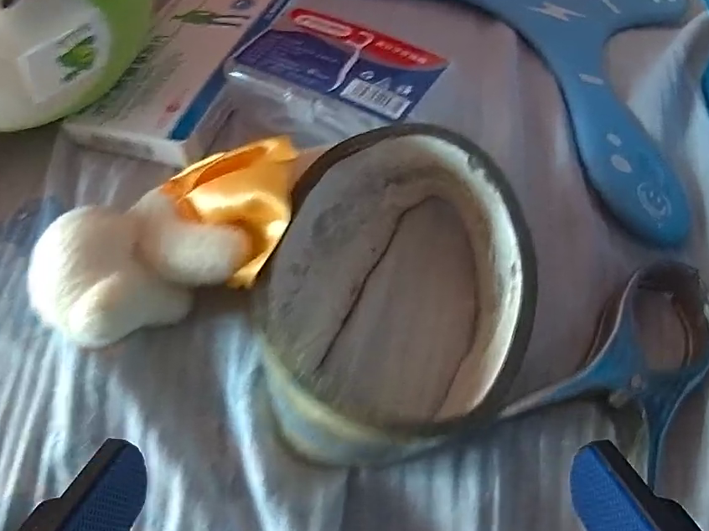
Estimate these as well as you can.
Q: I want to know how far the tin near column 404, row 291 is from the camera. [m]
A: Roughly 0.162 metres from the viewpoint.
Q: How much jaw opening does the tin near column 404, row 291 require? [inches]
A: About 2.9 inches.
